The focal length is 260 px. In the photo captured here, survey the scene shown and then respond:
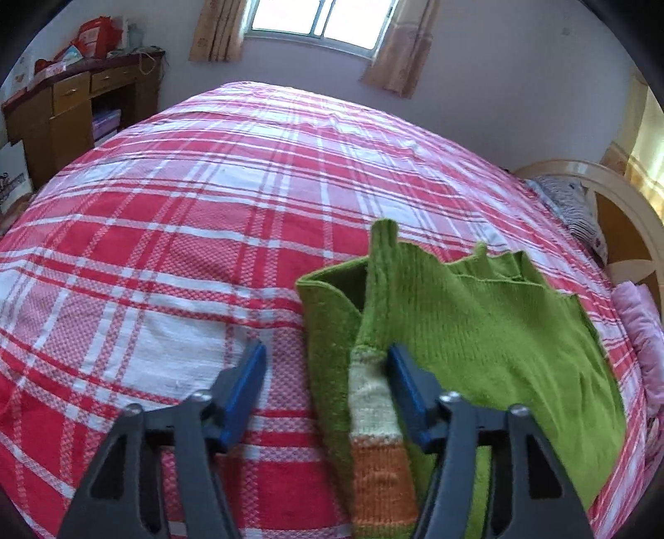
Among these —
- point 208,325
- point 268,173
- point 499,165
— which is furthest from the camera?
point 499,165

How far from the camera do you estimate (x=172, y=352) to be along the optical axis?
99 mm

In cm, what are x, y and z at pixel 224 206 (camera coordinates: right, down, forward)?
(-7.6, -5.8, 17.6)

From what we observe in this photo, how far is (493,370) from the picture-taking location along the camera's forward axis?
0.426 ft

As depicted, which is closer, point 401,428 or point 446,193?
point 401,428

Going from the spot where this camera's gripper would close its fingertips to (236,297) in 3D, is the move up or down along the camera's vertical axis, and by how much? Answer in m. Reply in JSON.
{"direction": "up", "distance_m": 0.027}

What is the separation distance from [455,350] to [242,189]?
0.200m

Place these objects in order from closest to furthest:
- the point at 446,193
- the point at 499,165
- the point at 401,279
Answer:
1. the point at 401,279
2. the point at 446,193
3. the point at 499,165

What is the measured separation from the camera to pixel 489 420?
0.202 feet

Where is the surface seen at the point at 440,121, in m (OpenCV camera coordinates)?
(0.932, -1.299, 1.585)

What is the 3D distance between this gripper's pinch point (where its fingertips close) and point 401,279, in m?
0.059

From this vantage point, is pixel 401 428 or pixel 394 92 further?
pixel 394 92

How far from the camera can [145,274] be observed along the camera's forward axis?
0.117 metres

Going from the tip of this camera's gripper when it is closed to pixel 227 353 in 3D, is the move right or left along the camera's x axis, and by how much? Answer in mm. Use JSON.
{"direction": "left", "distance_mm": 45}

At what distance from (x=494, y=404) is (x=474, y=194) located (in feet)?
1.461

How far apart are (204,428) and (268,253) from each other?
4.55 inches

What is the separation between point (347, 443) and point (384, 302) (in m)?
0.065

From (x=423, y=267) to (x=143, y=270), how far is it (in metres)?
0.171

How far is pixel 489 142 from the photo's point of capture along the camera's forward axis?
5.405ft

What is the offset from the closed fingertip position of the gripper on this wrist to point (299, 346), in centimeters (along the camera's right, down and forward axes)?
(-1.2, -0.2, -0.6)

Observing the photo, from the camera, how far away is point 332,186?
247 mm

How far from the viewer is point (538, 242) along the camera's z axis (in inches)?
15.51

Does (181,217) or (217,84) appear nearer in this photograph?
(181,217)

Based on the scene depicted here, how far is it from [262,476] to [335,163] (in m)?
0.319

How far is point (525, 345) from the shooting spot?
151 millimetres

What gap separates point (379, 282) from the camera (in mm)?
121

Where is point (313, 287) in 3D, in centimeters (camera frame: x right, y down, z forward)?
(-0.6, 0.3, 12.2)
